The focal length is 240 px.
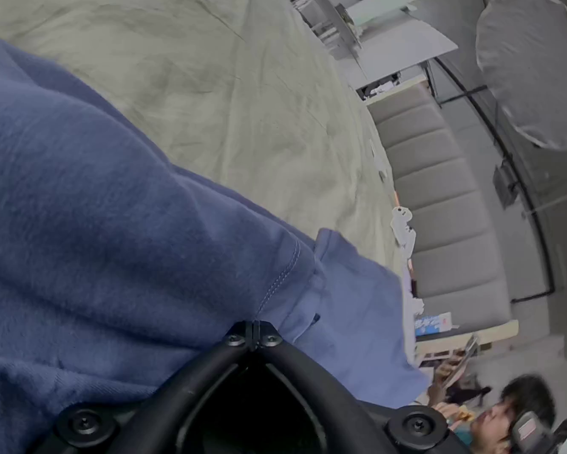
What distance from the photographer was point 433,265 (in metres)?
0.751

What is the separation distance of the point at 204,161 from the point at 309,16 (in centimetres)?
593.0

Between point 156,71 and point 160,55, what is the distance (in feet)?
0.047

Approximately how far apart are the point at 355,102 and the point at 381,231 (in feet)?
1.754

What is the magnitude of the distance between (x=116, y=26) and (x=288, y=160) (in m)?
0.164

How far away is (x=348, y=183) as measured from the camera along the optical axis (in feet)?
1.083

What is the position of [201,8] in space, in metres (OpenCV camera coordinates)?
(-0.064, -0.191, 0.145)

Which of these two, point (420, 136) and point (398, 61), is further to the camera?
point (398, 61)

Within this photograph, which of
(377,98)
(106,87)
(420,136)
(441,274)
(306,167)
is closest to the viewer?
(106,87)

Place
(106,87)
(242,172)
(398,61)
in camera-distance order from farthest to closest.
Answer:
(398,61), (242,172), (106,87)

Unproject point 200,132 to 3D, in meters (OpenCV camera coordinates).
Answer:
(-0.048, -0.055, 0.129)

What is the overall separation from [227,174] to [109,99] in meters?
0.079

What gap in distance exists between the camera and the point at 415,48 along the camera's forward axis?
83.20 inches

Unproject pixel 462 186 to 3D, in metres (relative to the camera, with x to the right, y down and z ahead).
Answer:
(0.680, -0.142, 0.755)

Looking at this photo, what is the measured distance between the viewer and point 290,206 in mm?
191

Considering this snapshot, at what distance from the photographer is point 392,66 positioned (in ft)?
7.302

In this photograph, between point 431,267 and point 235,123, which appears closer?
point 235,123

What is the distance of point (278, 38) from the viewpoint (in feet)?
0.992

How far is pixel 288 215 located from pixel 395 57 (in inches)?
125.27

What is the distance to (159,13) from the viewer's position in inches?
4.00

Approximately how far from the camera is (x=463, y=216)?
2.387 feet

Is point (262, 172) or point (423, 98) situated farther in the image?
point (423, 98)

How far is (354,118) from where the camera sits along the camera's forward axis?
591mm
